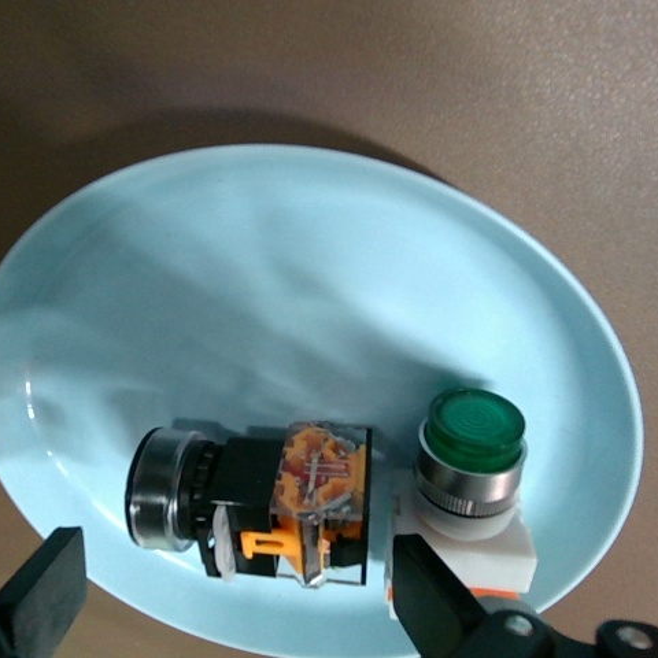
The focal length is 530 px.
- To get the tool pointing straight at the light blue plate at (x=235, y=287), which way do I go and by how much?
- Left by 1 millimeter, then up by 77 millimeters
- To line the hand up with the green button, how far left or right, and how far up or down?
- Right by 59 millimeters, then up by 42 millimeters
